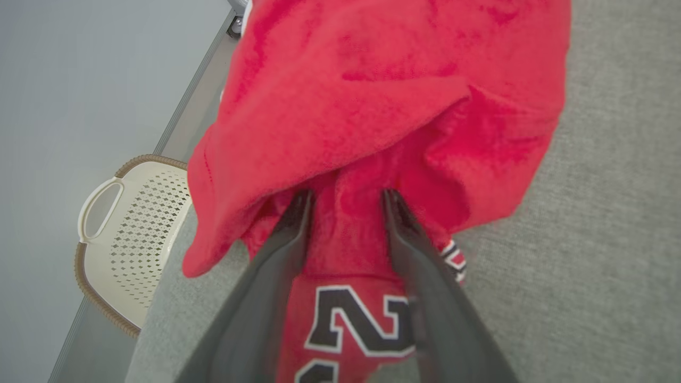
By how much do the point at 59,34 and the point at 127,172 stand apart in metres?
0.210

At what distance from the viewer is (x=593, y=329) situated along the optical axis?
0.072 metres

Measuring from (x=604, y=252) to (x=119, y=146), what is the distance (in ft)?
1.916

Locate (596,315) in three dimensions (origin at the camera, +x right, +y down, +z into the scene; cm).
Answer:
(7.6, 3.9, 7.3)

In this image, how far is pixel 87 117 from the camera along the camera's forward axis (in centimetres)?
37.3

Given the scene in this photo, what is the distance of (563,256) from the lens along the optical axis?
8.1 centimetres

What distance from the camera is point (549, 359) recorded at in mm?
73

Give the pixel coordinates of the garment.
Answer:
[382,96]

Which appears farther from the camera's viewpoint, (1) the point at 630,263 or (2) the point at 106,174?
(2) the point at 106,174

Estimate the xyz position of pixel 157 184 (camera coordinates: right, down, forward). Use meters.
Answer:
(-0.333, 0.003, 0.466)

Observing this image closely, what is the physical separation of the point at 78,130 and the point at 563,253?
0.553 metres

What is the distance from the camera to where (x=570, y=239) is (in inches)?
3.23

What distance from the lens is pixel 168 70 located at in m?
0.456

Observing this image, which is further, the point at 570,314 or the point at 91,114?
the point at 91,114

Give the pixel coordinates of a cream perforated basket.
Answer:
(133, 234)

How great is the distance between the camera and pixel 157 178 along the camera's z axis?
0.460m

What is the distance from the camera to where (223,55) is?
561mm

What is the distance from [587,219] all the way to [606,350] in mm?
39
